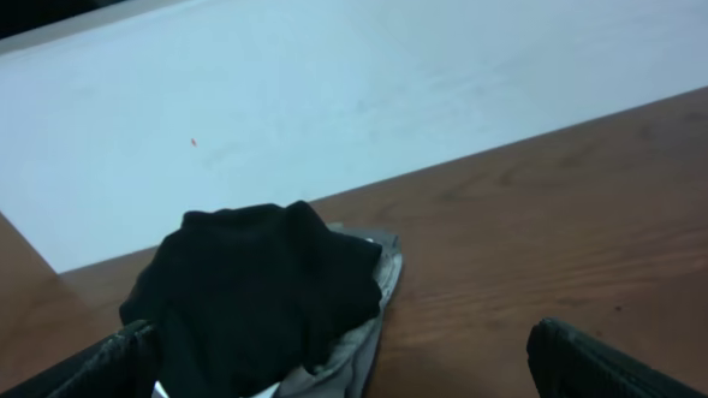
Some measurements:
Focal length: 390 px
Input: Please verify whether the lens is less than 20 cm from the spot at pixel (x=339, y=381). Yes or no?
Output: No
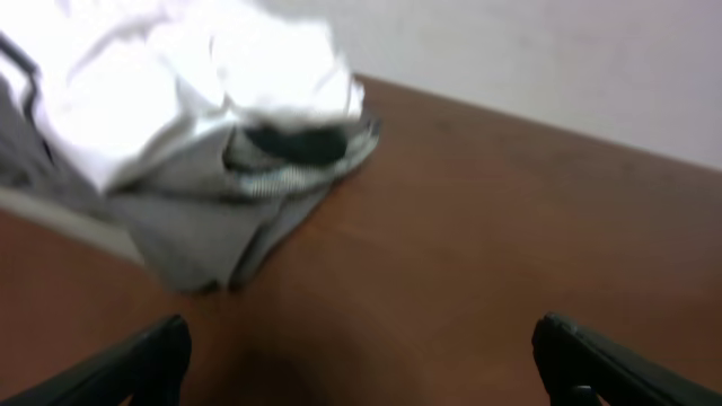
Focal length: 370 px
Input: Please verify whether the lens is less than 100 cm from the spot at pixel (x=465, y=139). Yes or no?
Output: Yes
